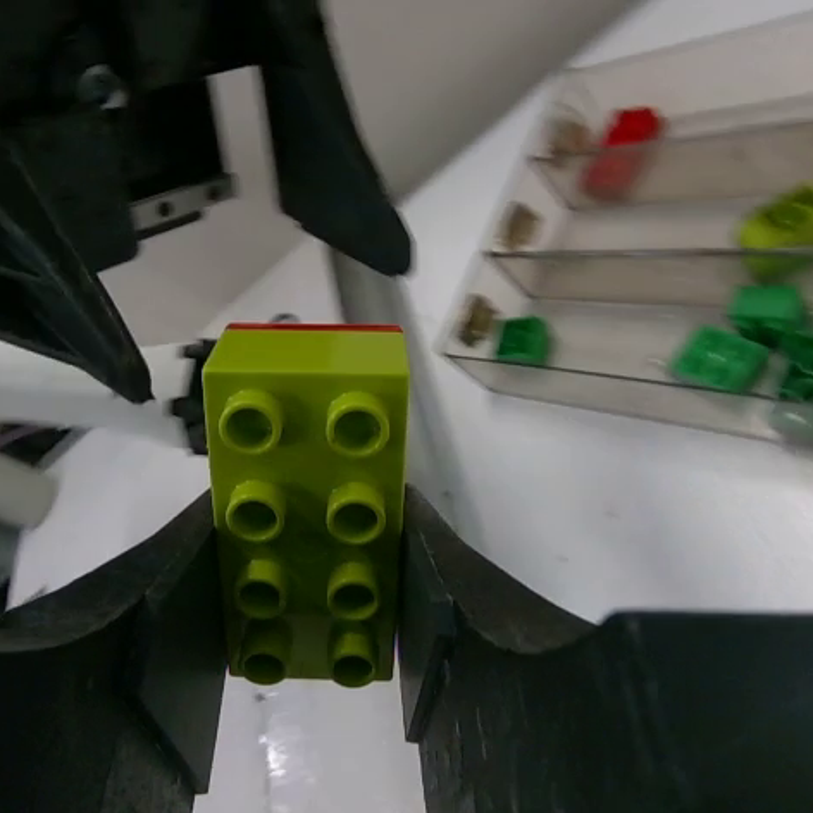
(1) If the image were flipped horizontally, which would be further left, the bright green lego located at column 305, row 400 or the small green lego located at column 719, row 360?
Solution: The small green lego
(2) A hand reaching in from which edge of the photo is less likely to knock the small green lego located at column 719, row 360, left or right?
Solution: Left
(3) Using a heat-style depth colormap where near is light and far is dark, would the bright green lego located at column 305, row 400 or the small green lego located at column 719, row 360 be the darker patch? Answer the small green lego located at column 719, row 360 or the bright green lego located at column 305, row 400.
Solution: The small green lego
